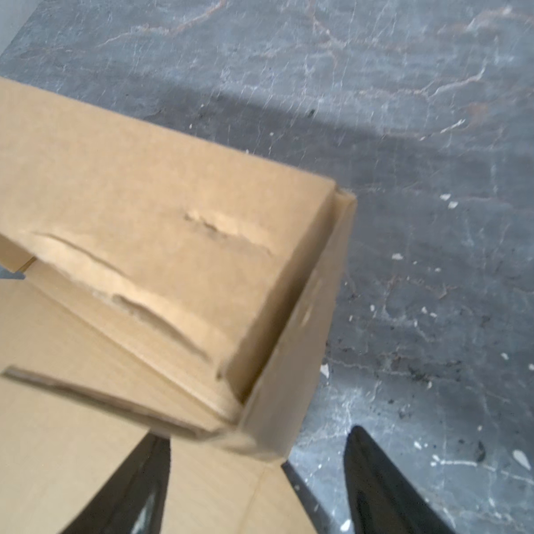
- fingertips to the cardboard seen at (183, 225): 6.6 cm
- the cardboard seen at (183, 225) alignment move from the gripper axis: left: 1.8 cm; up: 6.2 cm
